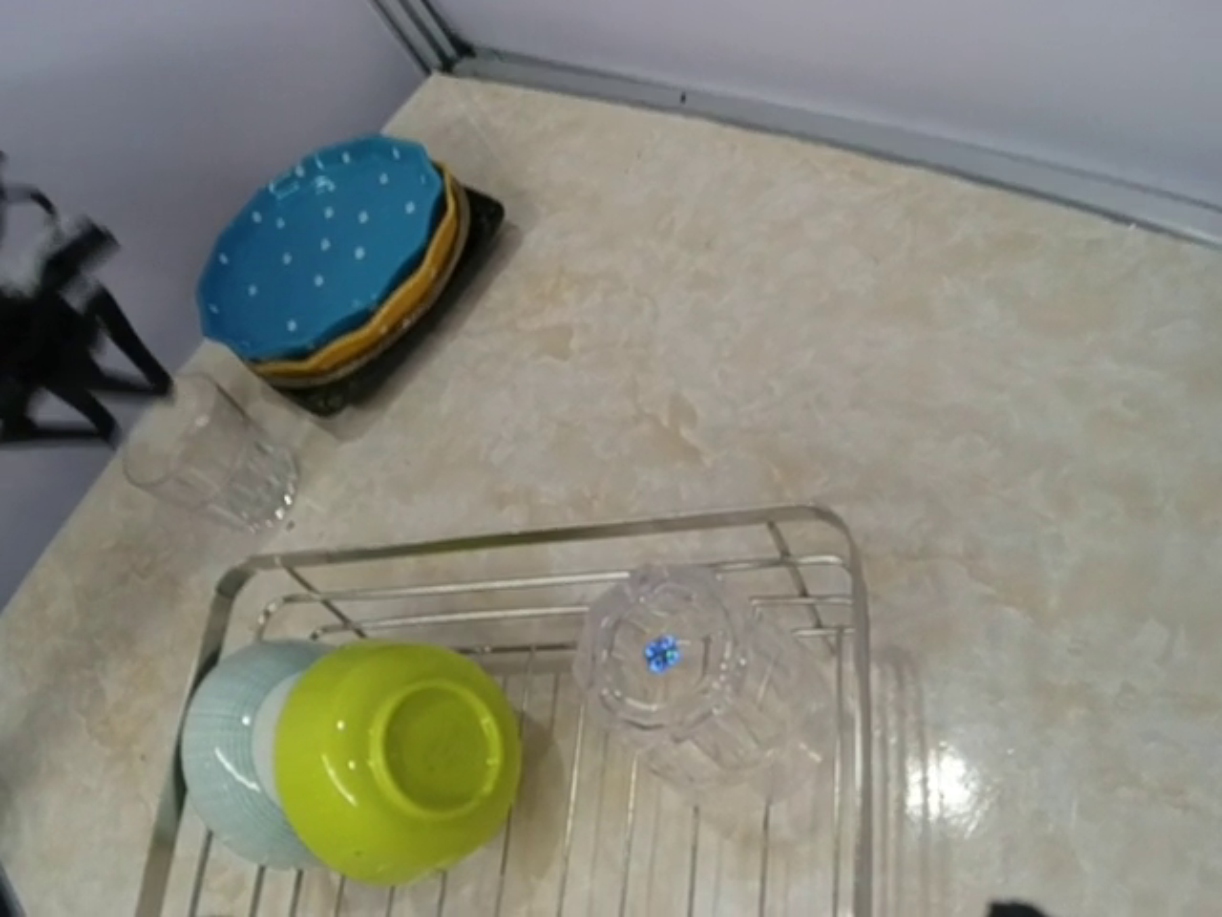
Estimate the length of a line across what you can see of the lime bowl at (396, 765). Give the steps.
Physical size ≈ 10.5 cm
Edge pixels: (273, 762), (520, 762)
Apparent size = 520 − 273 = 247 px
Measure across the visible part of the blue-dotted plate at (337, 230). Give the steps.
Physical size ≈ 19.2 cm
Edge pixels: (228, 344), (417, 145)
Apparent size = √((417 − 228)² + (344 − 145)²) = 274 px
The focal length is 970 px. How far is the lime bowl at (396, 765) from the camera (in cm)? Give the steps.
Depth = focal length × physical size ÷ apparent size = 970 × 10.5 ÷ 247 = 41.2 cm
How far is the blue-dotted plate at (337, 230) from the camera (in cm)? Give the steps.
Depth = focal length × physical size ÷ apparent size = 970 × 19.2 ÷ 274 = 68.0 cm
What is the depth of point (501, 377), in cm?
60.2
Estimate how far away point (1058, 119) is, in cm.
48.8
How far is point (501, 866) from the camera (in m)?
0.44
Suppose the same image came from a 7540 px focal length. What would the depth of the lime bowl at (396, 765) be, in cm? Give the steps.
Depth = focal length × physical size ÷ apparent size = 7540 × 10.5 ÷ 247 = 320.5 cm
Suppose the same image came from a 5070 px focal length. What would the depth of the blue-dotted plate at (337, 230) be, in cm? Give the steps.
Depth = focal length × physical size ÷ apparent size = 5070 × 19.2 ÷ 274 = 355.3 cm
